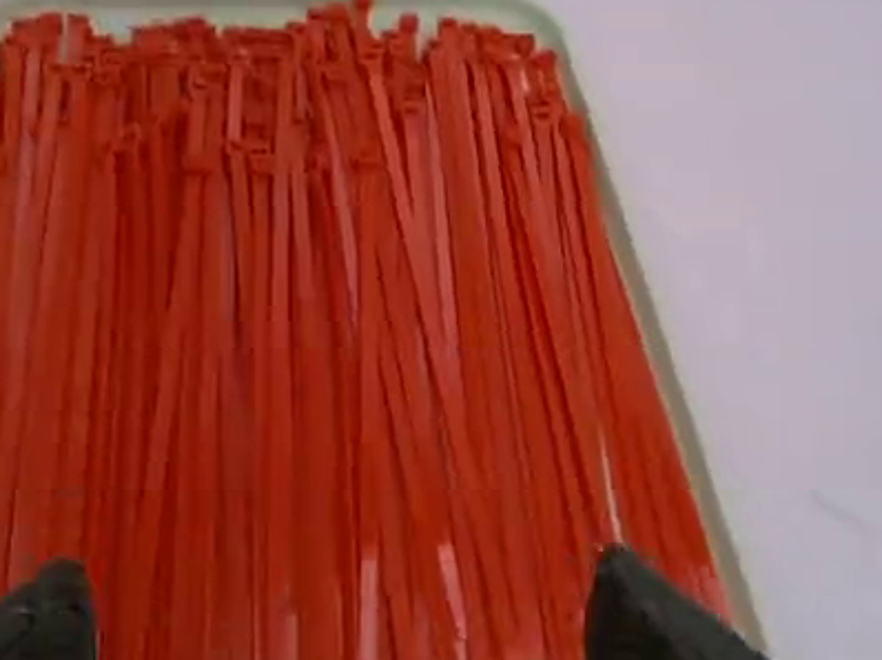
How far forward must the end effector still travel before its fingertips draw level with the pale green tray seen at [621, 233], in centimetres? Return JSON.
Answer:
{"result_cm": 24.9}
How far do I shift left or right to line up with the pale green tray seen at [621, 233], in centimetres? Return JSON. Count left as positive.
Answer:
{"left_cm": -11.2}
